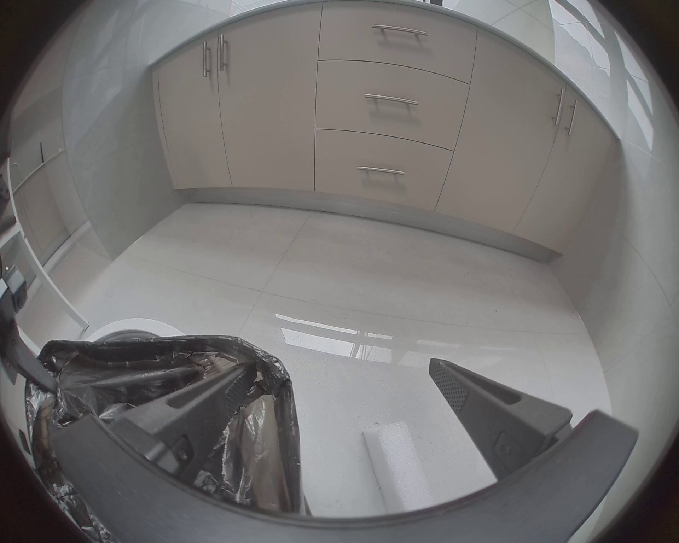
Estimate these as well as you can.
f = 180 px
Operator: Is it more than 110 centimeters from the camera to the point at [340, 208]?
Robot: no
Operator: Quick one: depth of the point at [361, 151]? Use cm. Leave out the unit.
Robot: 52.4
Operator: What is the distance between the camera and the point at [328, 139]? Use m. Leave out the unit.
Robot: 0.513
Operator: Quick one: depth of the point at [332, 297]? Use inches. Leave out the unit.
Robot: 17.5
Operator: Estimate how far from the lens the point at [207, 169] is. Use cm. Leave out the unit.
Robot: 63.1
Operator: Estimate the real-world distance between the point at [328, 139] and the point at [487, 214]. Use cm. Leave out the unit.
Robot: 63.2
